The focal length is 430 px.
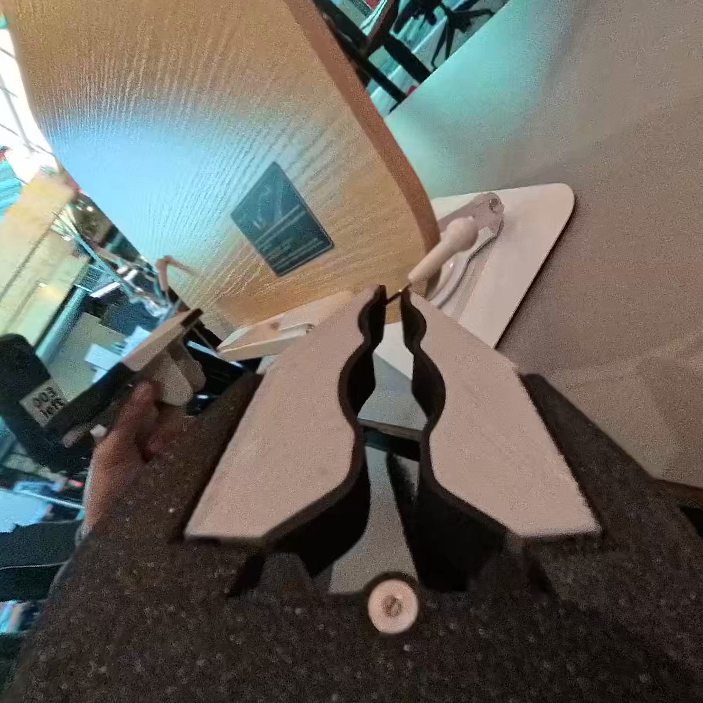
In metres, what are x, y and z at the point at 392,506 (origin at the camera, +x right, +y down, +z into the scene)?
(0.029, 0.101, 0.281)

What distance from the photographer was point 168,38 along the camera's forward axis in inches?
6.14

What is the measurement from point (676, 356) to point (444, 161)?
0.373 metres

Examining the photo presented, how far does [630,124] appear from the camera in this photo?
0.794 feet

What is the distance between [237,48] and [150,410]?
306 mm

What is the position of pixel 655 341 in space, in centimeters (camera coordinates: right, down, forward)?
(13.5, -0.5, 17.4)

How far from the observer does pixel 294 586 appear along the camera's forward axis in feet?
0.194

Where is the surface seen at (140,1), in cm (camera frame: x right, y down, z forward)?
(-7.2, -12.2, 15.3)

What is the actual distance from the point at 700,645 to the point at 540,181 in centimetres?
31.2

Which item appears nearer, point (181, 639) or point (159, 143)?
point (181, 639)

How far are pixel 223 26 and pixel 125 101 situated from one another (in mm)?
109

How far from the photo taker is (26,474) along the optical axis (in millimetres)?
5305

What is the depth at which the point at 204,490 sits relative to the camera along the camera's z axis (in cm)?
7.4

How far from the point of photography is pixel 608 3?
323 mm

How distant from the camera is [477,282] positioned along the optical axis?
304mm

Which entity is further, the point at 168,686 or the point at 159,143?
the point at 159,143

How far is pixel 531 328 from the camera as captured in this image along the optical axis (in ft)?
0.791

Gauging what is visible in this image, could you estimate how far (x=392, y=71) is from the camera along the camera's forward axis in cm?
364.7

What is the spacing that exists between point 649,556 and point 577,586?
0.012m

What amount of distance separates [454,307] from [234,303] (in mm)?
162

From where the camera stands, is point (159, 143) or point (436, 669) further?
point (159, 143)
